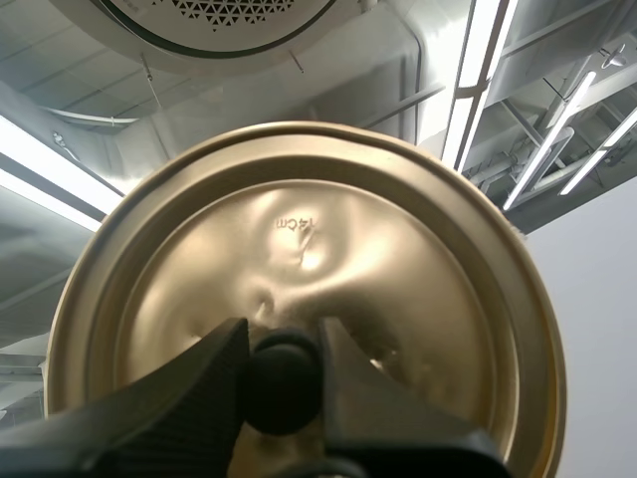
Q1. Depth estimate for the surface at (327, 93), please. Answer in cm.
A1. 193 centimetres, roughly.

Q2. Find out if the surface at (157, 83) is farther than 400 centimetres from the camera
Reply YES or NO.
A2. NO

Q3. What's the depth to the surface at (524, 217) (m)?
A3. I'd say 4.07 metres.

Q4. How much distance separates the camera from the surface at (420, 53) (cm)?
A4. It's about 189 centimetres away.

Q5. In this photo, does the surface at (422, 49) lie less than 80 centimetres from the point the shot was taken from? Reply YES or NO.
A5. NO

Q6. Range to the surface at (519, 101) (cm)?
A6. Somewhere near 292 centimetres.

